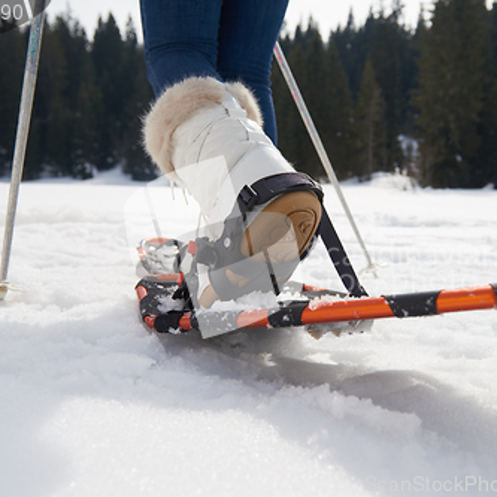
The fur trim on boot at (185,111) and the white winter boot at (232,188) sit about thirteen centimetres from each other.
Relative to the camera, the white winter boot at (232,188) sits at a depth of fifty-three centimetres.
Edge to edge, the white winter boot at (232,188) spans eleven centimetres.
